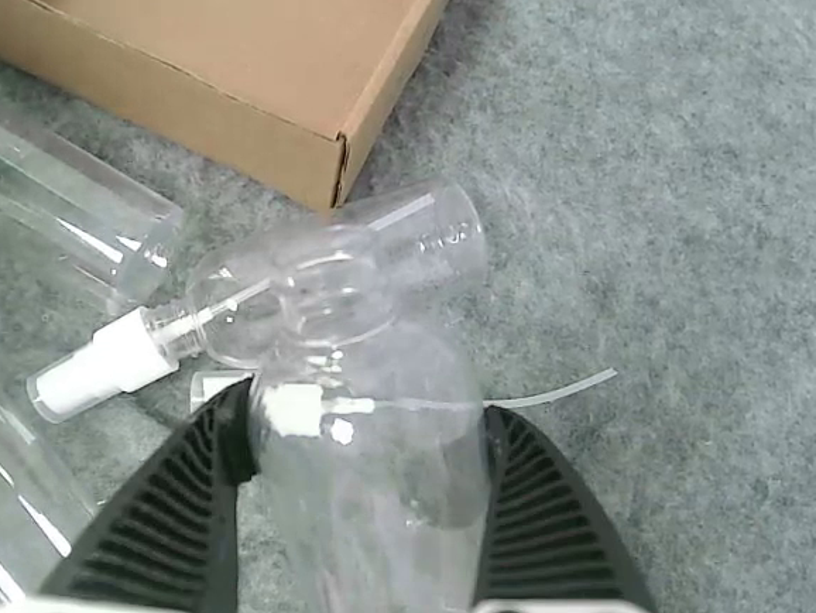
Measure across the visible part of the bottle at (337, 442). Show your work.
Real span ≈ 4.5 cm
Edges: (255, 450), (480, 430)
Apparent span = √((480 - 255)² + (450 - 430)²) = 226 px
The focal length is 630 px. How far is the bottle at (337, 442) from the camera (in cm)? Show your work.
Depth = focal length × real span / apparent span = 630 × 4.5 / 226 = 12.5 cm
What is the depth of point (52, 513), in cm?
20.2
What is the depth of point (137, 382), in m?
0.202
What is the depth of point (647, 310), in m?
0.246
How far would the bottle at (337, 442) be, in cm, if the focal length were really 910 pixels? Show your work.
Depth = focal length × real span / apparent span = 910 × 4.5 / 226 = 18.1 cm
